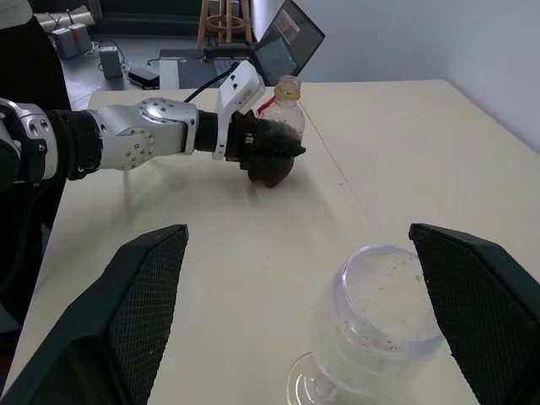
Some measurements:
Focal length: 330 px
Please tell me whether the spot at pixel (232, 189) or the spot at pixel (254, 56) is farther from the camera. spot at pixel (254, 56)
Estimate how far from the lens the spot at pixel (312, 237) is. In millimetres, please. 409
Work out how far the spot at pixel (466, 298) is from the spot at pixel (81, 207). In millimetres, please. 433
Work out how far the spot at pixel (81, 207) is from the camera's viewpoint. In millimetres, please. 410
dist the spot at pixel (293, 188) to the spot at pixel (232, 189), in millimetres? 85
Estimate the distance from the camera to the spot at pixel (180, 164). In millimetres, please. 476
